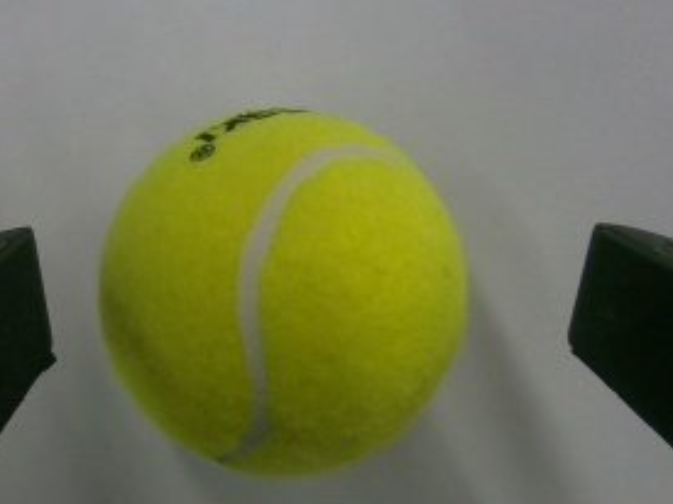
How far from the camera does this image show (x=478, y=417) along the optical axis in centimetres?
13.5

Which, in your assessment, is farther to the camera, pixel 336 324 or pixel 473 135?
pixel 473 135

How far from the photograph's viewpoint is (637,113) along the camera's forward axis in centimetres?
14.4

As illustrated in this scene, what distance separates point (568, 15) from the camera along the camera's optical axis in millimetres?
146

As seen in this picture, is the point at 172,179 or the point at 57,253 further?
the point at 57,253

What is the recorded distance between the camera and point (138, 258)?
0.268 feet

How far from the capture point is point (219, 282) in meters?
0.077

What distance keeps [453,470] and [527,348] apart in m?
0.035

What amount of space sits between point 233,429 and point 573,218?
0.102 m

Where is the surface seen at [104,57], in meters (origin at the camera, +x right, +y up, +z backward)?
(-0.063, 0.053, -0.139)

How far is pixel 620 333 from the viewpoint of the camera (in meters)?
0.086

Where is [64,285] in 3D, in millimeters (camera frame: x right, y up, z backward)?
(-71, -9, -132)

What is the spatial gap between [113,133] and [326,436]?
100mm

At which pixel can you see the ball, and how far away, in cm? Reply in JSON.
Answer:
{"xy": [282, 289], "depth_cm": 7.6}

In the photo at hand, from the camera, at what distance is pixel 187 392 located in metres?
0.081

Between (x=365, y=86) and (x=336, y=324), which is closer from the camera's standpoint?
(x=336, y=324)

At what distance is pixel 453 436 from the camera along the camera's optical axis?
5.29 inches
